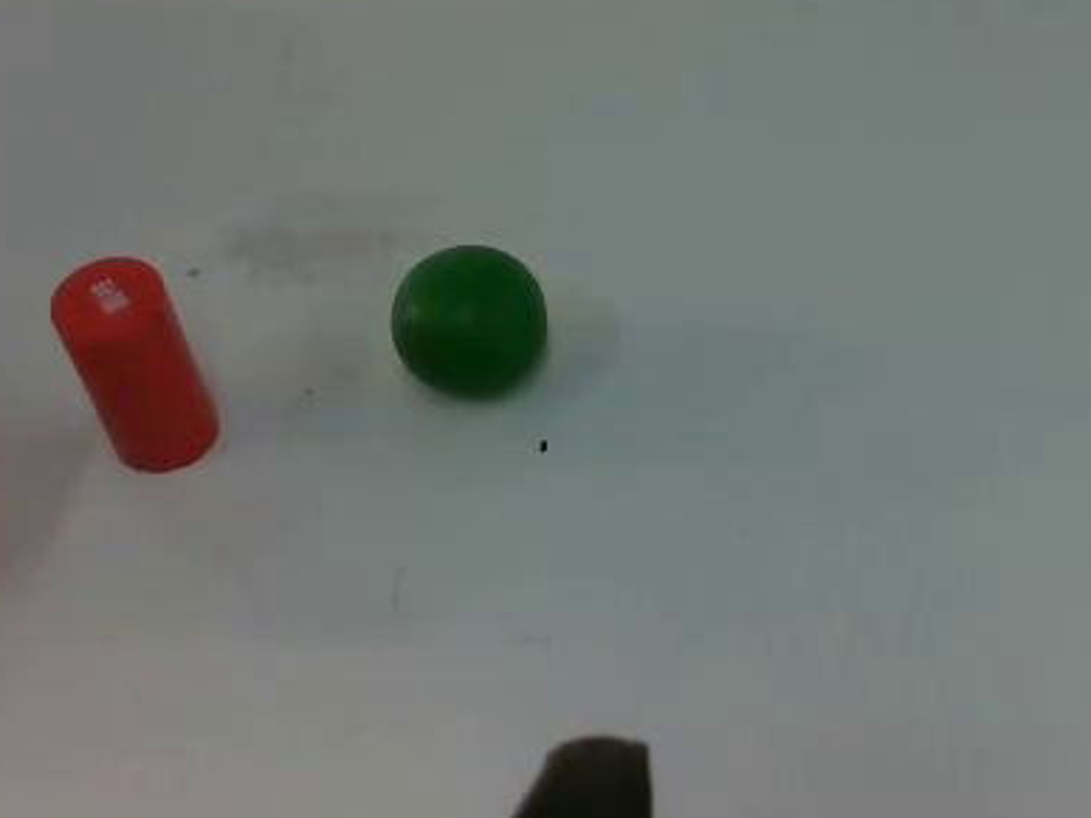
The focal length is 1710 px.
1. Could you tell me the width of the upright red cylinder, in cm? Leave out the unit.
2.7
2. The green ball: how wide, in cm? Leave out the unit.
4.4
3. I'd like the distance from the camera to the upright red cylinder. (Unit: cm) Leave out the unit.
44.6
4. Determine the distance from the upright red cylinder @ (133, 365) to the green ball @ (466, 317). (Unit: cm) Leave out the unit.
8.7
